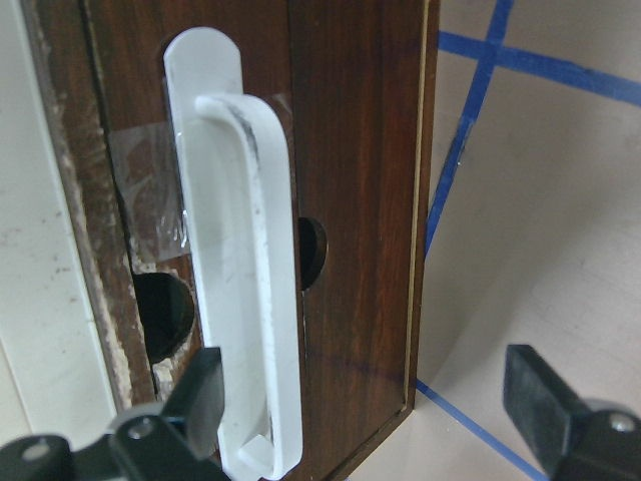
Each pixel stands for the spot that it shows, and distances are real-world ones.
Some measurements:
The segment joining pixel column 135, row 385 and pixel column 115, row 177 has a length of 8 centimeters.
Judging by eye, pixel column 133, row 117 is 15 centimeters from the camera.
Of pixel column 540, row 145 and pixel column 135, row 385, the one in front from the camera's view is pixel column 135, row 385.
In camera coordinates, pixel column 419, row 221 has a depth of 30 centimeters.
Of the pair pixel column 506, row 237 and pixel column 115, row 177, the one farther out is pixel column 506, row 237.
